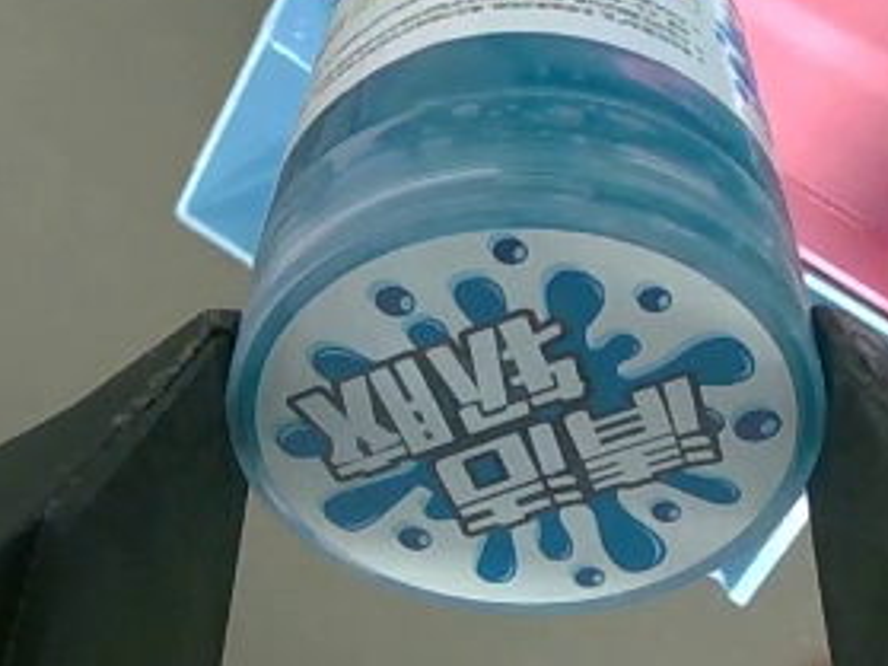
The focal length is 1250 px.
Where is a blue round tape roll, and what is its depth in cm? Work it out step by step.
Pixel: (526, 342)
Opposite edges: (275, 200), (804, 301)
Apparent size = sqrt((804 - 275)**2 + (301 - 200)**2) = 539 px
True size ~ 5.6 cm
Distance from the camera = focal length * true size / apparent size = 1250 * 5.6 / 539 = 13.0 cm
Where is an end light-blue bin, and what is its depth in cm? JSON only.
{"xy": [243, 144], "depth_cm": 31.1}
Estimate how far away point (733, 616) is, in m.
0.364
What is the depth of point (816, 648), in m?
0.359
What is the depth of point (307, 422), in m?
0.128
